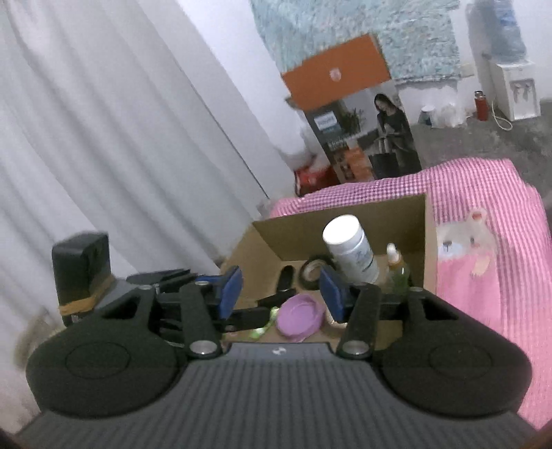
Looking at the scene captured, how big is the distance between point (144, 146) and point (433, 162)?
1.54m

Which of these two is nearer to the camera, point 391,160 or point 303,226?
point 303,226

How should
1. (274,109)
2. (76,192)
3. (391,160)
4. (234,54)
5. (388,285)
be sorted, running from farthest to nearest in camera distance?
(274,109) → (234,54) → (391,160) → (76,192) → (388,285)

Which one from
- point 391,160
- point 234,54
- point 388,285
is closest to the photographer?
point 388,285

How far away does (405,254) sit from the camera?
1.227 ft

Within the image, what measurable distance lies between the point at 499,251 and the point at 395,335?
0.644ft

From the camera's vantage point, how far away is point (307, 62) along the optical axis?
3.157 feet

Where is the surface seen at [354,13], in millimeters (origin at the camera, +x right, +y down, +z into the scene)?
(471, -1258, 1221)

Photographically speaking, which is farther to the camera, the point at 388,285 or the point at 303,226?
the point at 303,226

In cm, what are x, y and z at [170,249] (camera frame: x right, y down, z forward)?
(-57.5, 19.4, 127.1)

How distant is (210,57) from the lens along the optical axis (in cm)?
123.4

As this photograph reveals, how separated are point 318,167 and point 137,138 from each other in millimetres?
1036

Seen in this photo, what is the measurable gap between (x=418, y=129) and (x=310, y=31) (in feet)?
3.25

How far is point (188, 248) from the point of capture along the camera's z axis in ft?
4.29

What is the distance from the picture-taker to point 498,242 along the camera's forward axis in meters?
0.27

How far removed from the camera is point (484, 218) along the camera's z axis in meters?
0.31

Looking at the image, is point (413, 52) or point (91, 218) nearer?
point (91, 218)

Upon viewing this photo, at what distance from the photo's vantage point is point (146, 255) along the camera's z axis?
116.0 cm

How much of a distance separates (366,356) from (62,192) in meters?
1.21

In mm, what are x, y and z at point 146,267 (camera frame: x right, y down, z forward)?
(-673, 277, 1155)

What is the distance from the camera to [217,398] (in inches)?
1.59

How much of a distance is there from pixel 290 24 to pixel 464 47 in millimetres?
1178

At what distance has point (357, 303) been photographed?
0.260 ft
